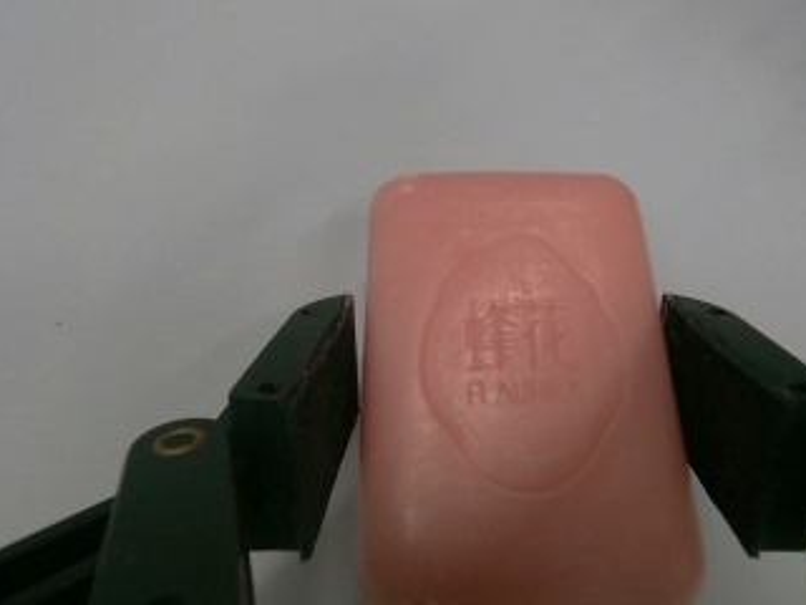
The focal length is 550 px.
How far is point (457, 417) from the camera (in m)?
0.07
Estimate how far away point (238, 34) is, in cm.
15.5
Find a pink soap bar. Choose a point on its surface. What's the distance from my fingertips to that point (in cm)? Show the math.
Where the fingertips would meet: at (495, 339), depth ≈ 11.4 cm
Pink soap bar: at (527, 500), depth ≈ 7.2 cm
Ahead = object depth − fingertip depth = 7.2 − 11.4 = -4.2 cm
Right of the fingertips ≈ 0.1 cm
Down from the fingertips ≈ 1.9 cm
Total distance = √(ahead² + right² + down²) = √((-4.2)² + 0.1² + 1.9²) = 4.6 cm
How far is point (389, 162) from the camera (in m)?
0.14
